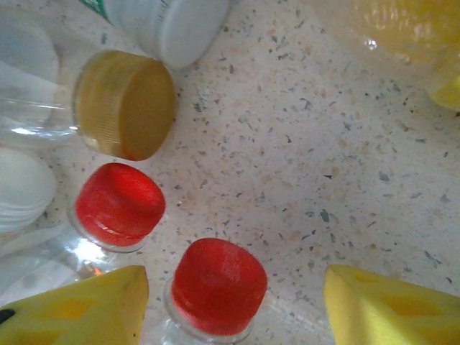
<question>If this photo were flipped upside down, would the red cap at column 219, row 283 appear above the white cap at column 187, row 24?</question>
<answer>yes</answer>
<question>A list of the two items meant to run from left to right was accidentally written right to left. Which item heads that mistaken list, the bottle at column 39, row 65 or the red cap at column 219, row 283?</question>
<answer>the red cap</answer>
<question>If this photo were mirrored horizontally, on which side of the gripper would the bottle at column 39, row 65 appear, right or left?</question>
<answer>right</answer>
